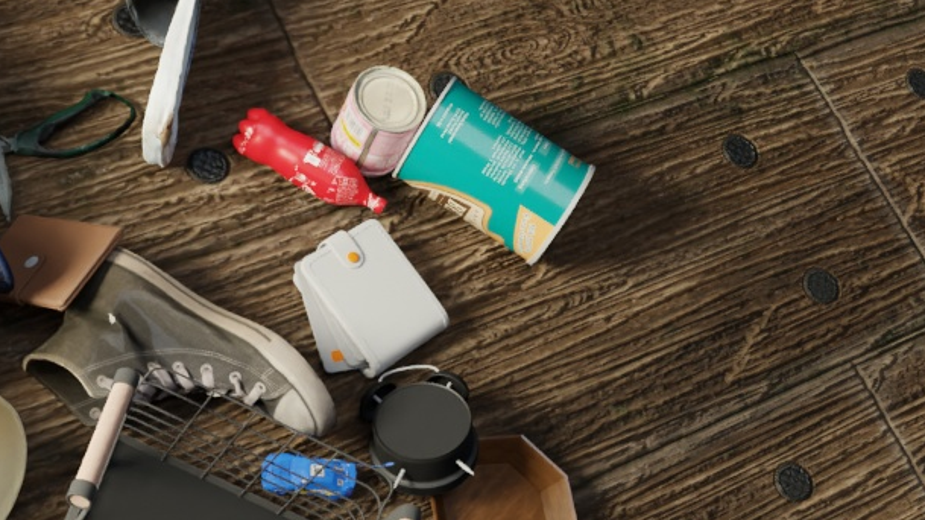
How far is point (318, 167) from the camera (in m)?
1.18
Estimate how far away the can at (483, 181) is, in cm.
121.1
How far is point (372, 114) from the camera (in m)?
1.18
